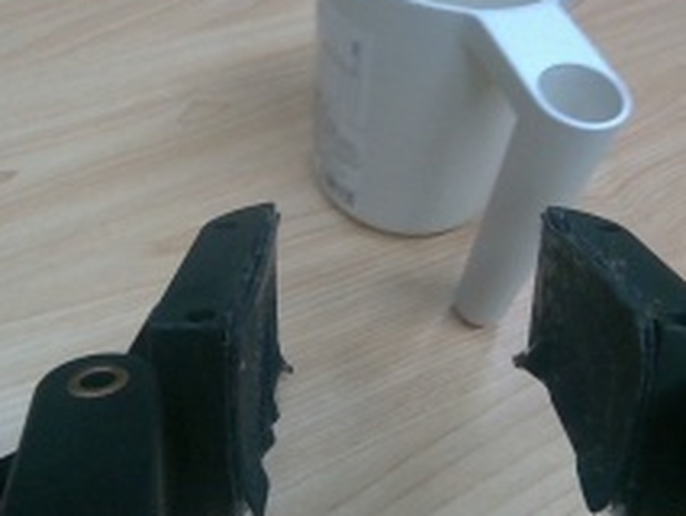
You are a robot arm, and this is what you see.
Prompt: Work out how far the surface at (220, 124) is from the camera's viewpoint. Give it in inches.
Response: 10.8 inches

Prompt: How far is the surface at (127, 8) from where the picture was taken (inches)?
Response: 12.2 inches

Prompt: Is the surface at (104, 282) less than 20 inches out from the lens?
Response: yes

